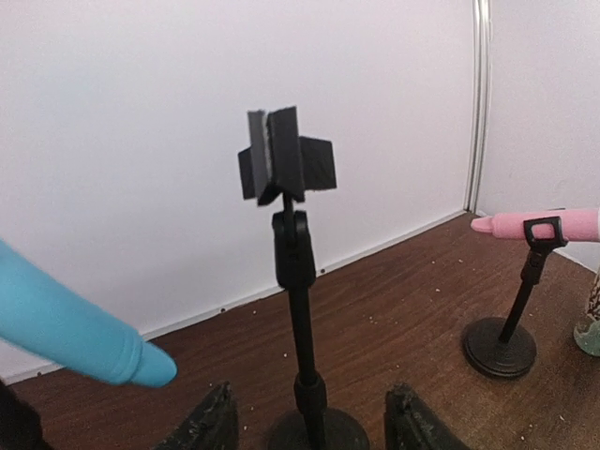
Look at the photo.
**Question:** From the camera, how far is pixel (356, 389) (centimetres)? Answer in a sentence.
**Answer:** Seen from the camera, pixel (356, 389) lies at a depth of 35.9 centimeters.

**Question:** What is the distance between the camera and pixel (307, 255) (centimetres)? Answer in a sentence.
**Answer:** The camera's distance to pixel (307, 255) comes out to 15.6 centimeters.

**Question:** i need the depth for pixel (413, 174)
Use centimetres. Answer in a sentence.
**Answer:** The estimated depth of pixel (413, 174) from the camera is 65.5 centimeters.

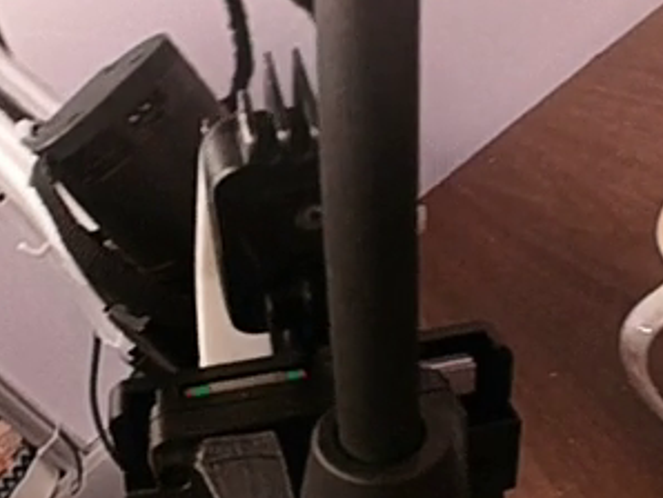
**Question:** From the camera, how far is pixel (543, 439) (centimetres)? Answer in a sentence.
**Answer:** Seen from the camera, pixel (543, 439) lies at a depth of 43.3 centimeters.

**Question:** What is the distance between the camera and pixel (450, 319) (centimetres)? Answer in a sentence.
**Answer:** The camera's distance to pixel (450, 319) comes out to 58.4 centimeters.

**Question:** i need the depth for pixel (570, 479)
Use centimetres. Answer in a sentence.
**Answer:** The estimated depth of pixel (570, 479) from the camera is 39.8 centimeters.

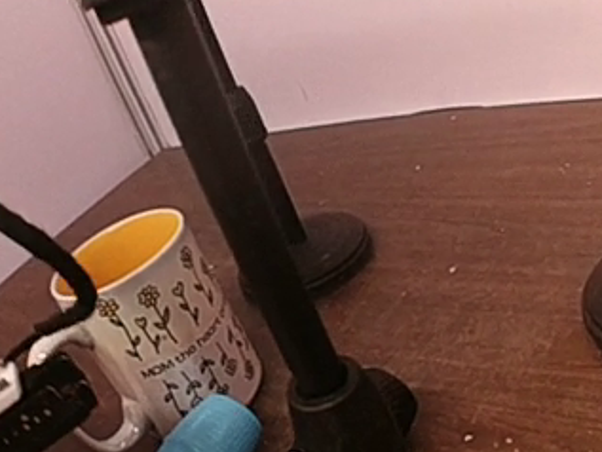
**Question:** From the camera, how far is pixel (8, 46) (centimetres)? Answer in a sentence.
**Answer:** Seen from the camera, pixel (8, 46) lies at a depth of 83.3 centimeters.

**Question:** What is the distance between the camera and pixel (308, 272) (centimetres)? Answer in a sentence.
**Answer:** The camera's distance to pixel (308, 272) comes out to 46.3 centimeters.

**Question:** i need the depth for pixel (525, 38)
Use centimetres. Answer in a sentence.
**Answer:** The estimated depth of pixel (525, 38) from the camera is 62.8 centimeters.

